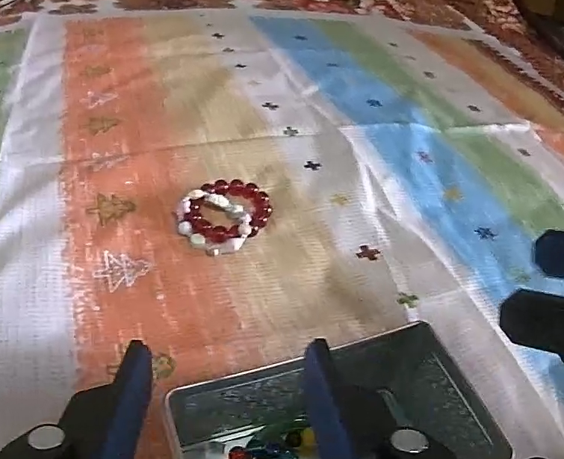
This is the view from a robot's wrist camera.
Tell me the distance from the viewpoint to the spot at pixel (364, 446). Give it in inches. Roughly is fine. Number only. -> 3
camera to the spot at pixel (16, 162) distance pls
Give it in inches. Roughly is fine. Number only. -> 15
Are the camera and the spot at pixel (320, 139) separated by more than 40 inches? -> Nope.
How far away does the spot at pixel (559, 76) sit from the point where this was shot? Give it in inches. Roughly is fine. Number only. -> 36
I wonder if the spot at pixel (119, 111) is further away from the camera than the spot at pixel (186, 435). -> Yep.
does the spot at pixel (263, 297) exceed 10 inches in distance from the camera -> Yep.
